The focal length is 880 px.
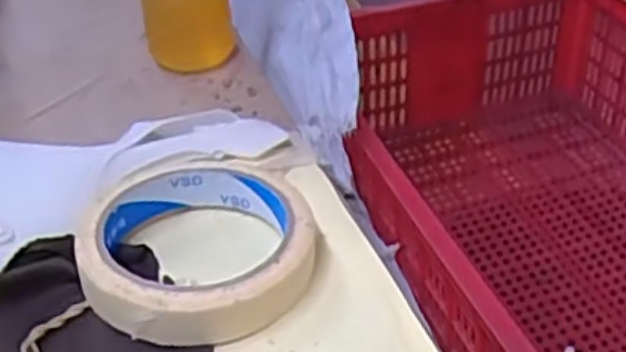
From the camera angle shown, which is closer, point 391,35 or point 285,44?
point 285,44

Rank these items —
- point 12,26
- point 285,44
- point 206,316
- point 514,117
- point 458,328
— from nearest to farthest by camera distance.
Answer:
point 206,316 < point 12,26 < point 458,328 < point 285,44 < point 514,117

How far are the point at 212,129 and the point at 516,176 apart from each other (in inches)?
26.73

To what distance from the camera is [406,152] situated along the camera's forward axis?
1.118 m

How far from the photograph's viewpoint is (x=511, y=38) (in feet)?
3.718

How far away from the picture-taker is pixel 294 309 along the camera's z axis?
36.8 centimetres

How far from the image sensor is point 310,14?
33.28 inches

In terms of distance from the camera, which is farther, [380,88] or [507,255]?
[380,88]

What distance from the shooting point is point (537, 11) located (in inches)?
43.98

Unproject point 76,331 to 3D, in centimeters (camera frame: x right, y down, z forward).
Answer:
(-9.7, 6.4, 37.2)

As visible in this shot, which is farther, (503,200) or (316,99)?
(503,200)

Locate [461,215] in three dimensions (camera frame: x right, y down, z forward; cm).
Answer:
(17.4, 4.6, 102.2)

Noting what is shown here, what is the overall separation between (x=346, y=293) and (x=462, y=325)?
0.405 metres

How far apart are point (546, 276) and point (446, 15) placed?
1.151 ft

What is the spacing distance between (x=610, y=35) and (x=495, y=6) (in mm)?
151

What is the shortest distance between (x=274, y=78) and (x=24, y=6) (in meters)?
0.322

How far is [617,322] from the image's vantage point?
0.871 meters

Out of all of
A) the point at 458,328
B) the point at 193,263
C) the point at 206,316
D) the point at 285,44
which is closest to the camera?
the point at 206,316

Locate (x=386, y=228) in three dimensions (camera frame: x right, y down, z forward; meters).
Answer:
(0.078, 0.056, 0.933)

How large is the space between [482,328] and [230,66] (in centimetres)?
31.1

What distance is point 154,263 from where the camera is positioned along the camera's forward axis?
40.0 centimetres

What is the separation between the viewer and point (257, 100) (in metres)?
0.504

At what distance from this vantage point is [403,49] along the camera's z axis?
109.5 centimetres
